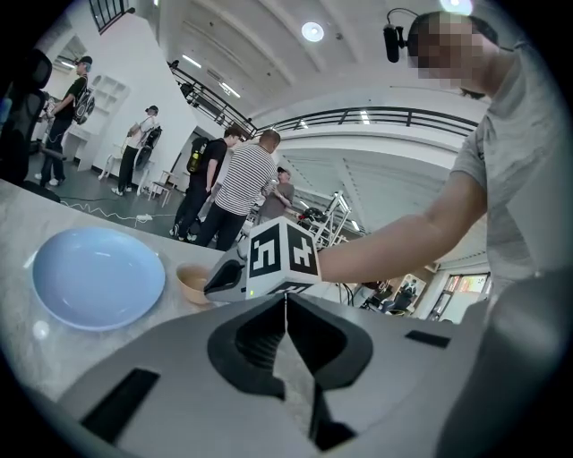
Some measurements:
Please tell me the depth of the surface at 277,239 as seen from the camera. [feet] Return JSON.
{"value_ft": 0.5}
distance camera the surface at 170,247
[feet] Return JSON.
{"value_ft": 1.1}
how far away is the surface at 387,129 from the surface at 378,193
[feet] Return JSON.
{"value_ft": 5.4}
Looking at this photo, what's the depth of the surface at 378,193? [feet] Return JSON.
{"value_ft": 8.8}
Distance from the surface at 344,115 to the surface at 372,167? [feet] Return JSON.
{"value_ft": 3.9}
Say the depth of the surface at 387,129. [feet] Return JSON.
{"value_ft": 4.3}
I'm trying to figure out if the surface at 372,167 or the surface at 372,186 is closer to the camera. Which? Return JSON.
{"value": "surface at 372,167"}
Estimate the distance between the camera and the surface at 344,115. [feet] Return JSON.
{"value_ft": 6.9}
